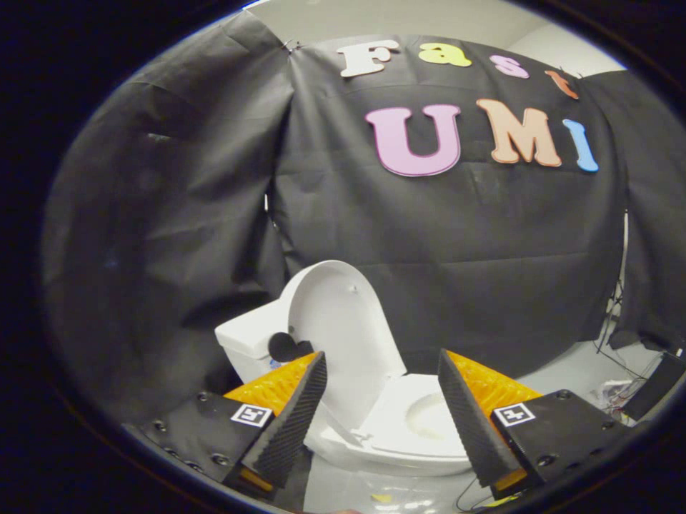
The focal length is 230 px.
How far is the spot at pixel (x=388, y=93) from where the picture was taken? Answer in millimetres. 628 mm
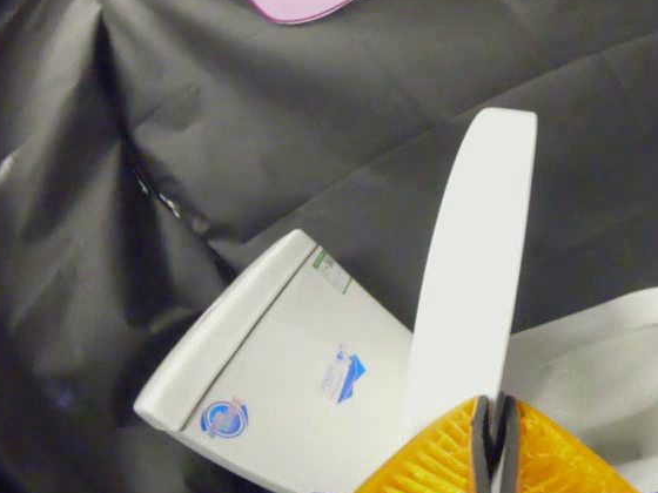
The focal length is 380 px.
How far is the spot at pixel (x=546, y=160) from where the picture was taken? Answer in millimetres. 559 mm
